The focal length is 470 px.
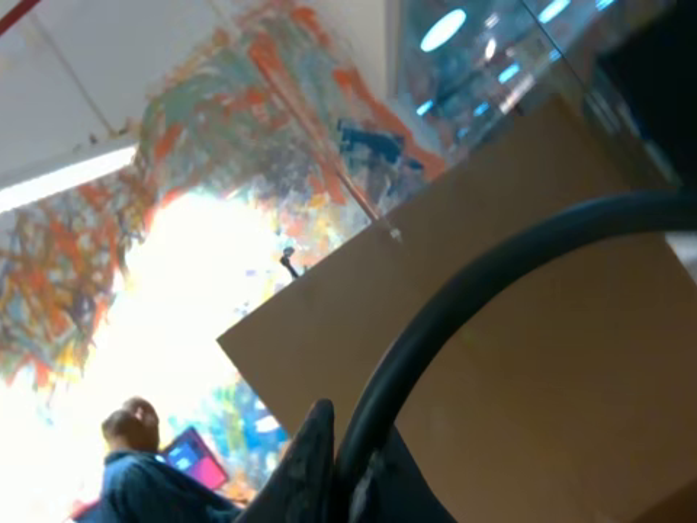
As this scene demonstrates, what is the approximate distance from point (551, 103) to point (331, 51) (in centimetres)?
194.6

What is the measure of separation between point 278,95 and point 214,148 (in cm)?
46.7

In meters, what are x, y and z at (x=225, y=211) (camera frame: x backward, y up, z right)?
(-2.659, 0.283, -0.693)

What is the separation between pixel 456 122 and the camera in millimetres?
2374

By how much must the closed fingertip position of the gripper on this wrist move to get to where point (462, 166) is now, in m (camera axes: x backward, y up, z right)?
(-0.795, 0.214, 0.216)

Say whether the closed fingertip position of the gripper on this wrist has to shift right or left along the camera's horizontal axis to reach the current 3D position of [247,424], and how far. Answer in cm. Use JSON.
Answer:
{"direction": "left", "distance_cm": 57.3}

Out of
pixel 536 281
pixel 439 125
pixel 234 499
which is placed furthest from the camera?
pixel 234 499

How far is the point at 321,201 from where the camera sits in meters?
2.60

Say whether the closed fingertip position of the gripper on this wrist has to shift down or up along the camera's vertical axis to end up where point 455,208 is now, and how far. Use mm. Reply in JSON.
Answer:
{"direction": "up", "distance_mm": 135}

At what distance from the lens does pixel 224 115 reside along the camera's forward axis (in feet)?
8.60

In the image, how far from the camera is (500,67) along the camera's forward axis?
7.364 ft

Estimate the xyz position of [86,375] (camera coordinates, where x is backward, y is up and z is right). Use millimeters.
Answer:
(-2779, -677, -1557)

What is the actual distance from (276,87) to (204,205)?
771 millimetres

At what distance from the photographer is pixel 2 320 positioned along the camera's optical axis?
2823 millimetres

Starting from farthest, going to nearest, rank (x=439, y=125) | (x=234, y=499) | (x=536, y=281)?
(x=234, y=499) → (x=439, y=125) → (x=536, y=281)

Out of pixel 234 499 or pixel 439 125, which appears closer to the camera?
pixel 439 125

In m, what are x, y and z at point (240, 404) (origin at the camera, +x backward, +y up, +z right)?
(-2.676, -0.813, -0.615)

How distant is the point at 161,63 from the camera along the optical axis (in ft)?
8.43

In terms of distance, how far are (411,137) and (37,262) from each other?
2313 millimetres

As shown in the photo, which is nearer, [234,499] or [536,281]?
[536,281]

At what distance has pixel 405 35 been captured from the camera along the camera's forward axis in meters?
2.32

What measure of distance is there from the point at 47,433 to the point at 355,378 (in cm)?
274.9

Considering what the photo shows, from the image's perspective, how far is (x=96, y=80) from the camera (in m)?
2.49

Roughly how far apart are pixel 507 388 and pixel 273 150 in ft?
6.68

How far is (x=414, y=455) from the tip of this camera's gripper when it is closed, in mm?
915

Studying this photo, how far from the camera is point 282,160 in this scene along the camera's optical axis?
8.566ft
